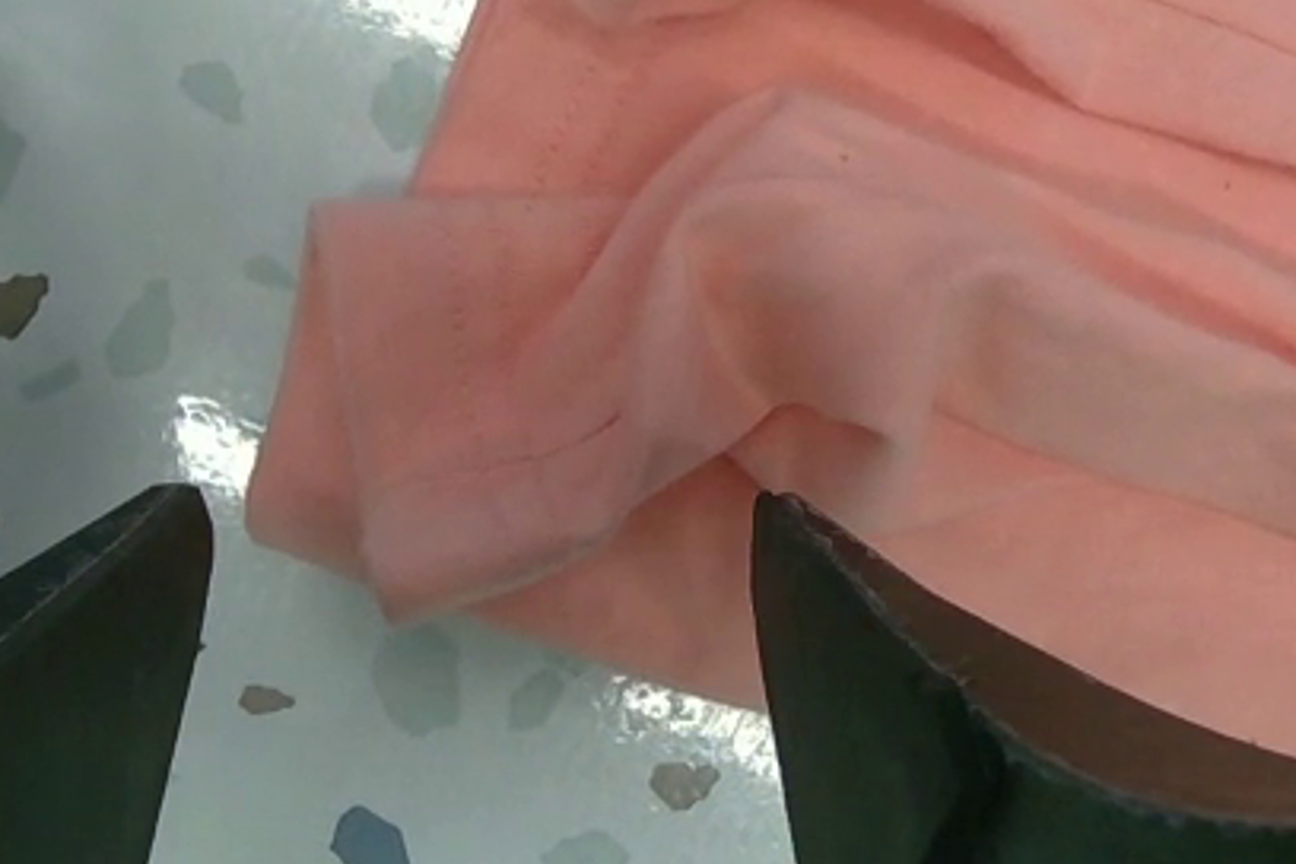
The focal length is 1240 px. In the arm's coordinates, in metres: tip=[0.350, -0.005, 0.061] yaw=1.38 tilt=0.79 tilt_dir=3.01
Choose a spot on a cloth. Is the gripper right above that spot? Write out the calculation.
Cloth: pixel (986, 138)
Going straight down, the gripper lands at: (503, 462)
Error right in the picture ~ 0.074 m
Error up in the picture ~ 0.050 m
Picture right, in the arm's axes = (cos(yaw), sin(yaw)) = (cos(1.38), sin(1.38)) = (0.190, 0.982)
Picture up, in the arm's axes = (-sin(yaw), cos(yaw)) = (-0.982, 0.190)
Move = error right * picture right + error up * picture up = 0.074 * (0.190, 0.982) + 0.050 * (-0.982, 0.190) = (-0.035, 0.082) m
Target = tip + move = (0.350, -0.005) + (-0.035, 0.082) = (0.315, 0.077) m
Distance to move = sqrt((-0.035)**2 + 0.082**2) = 0.089 m
Lined up (within 0.02 m)? 0.089 >= 0.02, so no
